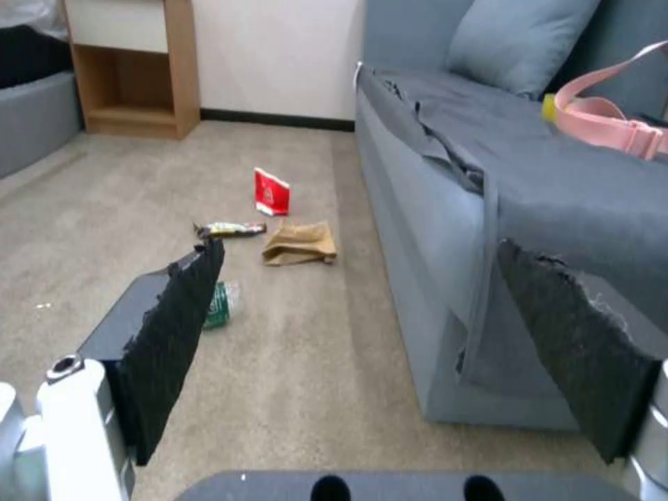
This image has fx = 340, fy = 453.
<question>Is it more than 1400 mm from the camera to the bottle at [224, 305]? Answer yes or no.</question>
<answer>no</answer>
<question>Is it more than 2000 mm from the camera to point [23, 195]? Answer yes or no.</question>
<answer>no</answer>
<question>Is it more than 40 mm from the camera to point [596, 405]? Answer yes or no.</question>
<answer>yes</answer>
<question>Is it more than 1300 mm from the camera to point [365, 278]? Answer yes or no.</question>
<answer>no</answer>
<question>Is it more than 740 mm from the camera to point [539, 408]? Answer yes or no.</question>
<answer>no</answer>
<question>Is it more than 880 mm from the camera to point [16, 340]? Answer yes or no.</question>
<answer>no</answer>
